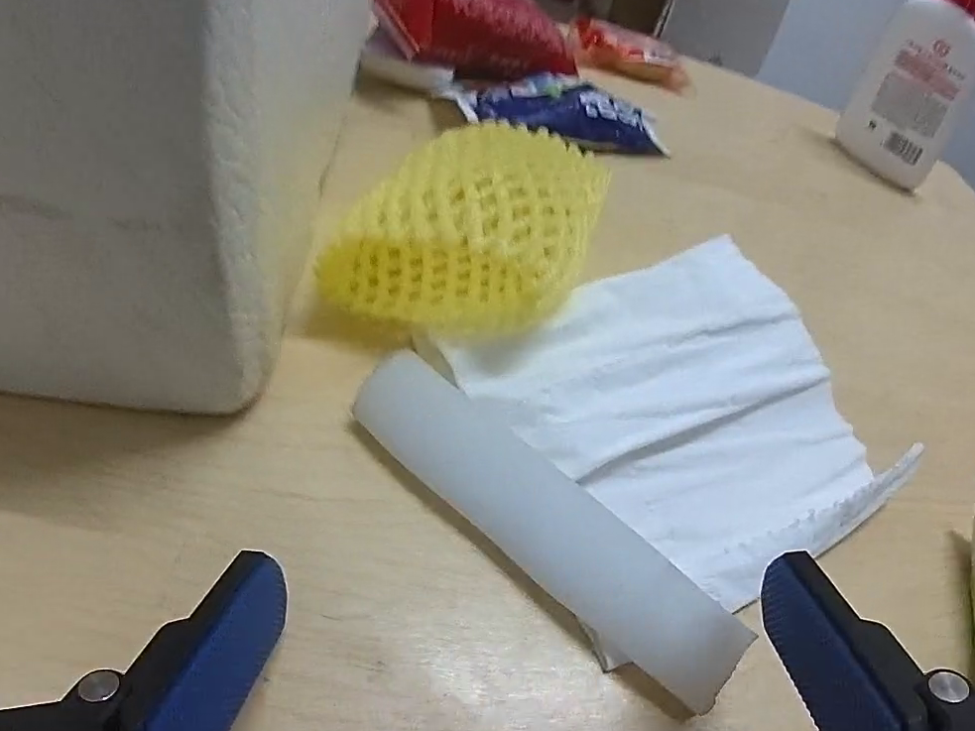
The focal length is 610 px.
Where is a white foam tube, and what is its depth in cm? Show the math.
Pixel: (543, 519)
Endpoints: (520, 566), (584, 491)
Span in pixels = √((584 - 520)² + (566 - 491)²) = 99 px
Physical span ≈ 2.2 cm
Depth = focal length × physical span / span in pixels = 610 × 2.2 / 99 = 13.6 cm
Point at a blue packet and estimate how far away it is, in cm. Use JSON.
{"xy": [569, 107], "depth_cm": 25.7}
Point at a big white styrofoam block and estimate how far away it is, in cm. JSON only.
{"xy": [47, 116], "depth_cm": 7.2}
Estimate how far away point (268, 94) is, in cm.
9.9
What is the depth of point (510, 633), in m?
0.124
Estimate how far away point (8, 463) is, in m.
0.114
